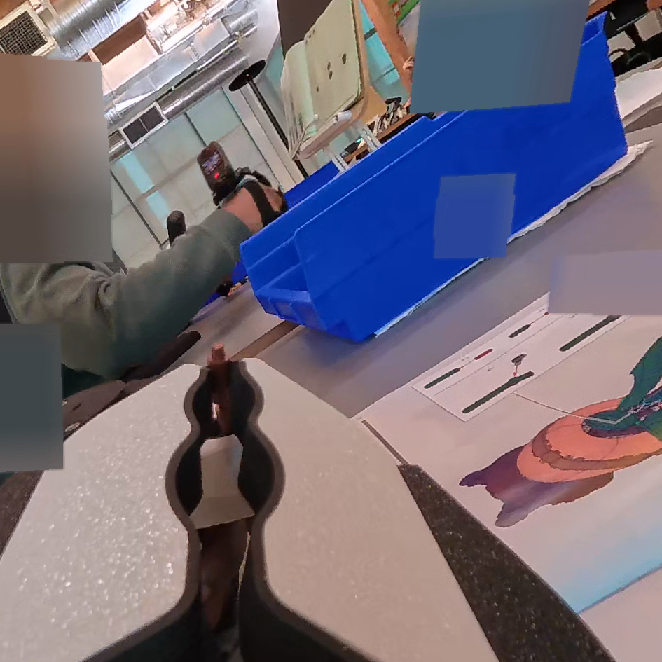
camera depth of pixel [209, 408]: 11.9 cm.
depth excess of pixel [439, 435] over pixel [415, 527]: 19.5 cm.
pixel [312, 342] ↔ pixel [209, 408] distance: 44.0 cm.
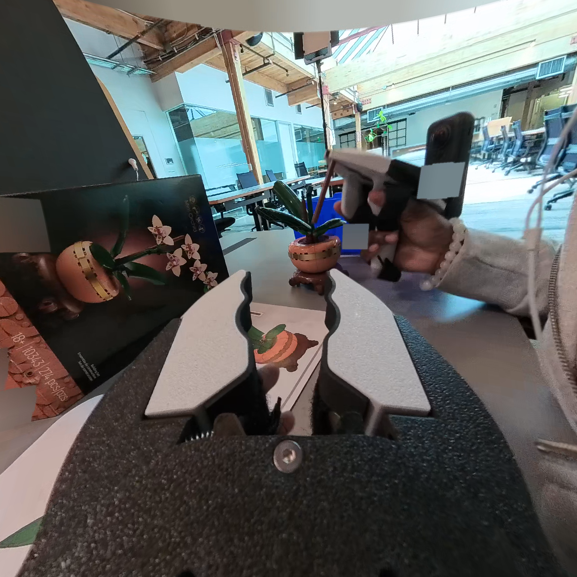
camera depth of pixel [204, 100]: 483.6 cm.
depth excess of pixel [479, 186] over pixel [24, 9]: 410.1 cm.
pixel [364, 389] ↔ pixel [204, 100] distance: 632.6 cm.
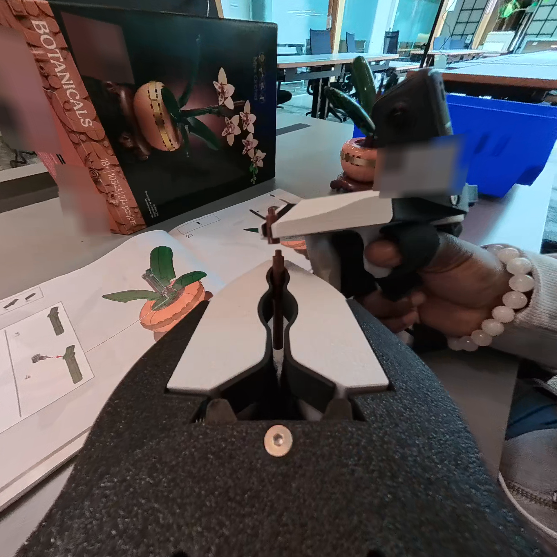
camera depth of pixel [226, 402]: 6.0 cm.
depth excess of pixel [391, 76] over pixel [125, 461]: 353.5 cm.
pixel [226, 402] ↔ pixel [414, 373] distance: 5.3 cm.
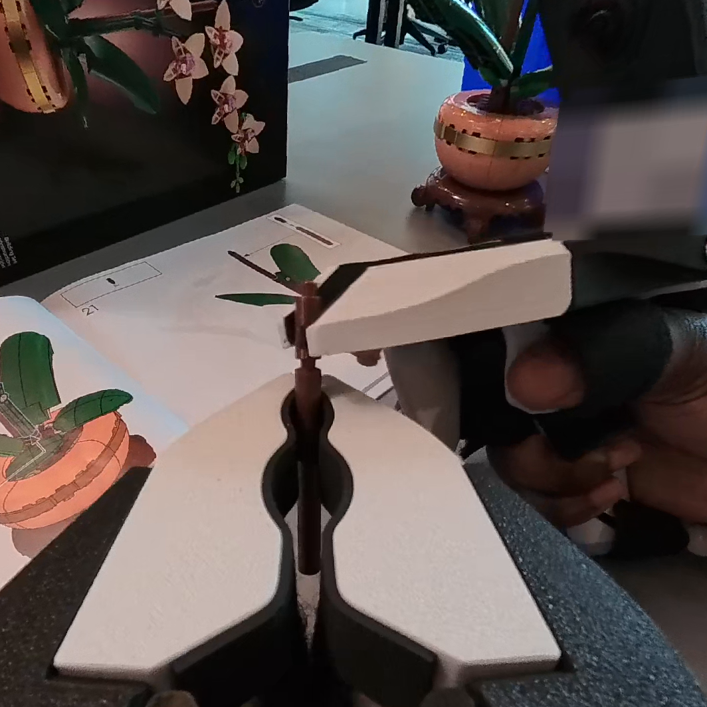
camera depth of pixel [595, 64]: 19.0 cm.
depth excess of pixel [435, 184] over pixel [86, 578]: 32.3 cm.
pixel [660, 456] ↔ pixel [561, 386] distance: 7.0 cm.
